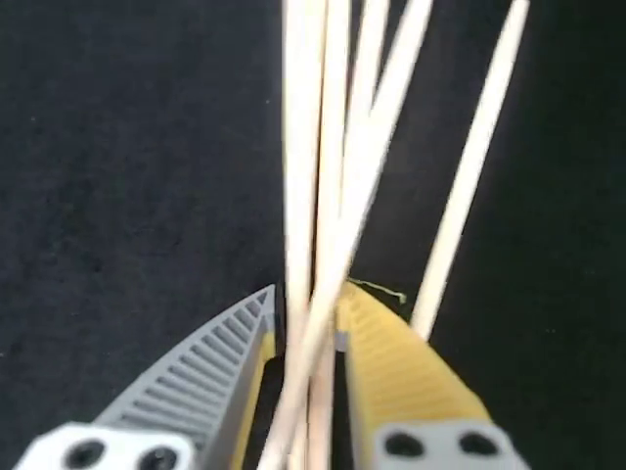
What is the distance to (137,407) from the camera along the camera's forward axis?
8.7 centimetres

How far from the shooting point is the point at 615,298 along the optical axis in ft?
0.394

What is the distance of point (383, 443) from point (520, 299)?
65mm

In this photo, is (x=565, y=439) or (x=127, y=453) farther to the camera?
(x=565, y=439)

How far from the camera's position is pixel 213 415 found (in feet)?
0.281

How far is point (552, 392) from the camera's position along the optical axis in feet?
0.408

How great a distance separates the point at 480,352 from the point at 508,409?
0.019 meters

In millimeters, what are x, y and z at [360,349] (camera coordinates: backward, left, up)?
(-105, -14, -28)

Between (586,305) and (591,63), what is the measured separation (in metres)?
0.063

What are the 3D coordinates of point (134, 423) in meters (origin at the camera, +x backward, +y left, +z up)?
(-0.083, 0.031, -0.036)

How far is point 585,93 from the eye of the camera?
0.364 feet

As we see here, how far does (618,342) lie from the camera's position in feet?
0.401

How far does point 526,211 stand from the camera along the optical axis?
0.116m

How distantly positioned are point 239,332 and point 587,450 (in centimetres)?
10.7

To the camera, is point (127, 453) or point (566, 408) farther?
point (566, 408)

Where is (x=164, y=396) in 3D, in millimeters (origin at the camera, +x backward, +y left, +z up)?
(-90, 28, -33)

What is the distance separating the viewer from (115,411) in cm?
8.6

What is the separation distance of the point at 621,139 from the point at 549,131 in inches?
0.74

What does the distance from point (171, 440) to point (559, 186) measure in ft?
0.352

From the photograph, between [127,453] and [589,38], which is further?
[589,38]

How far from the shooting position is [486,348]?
122 mm
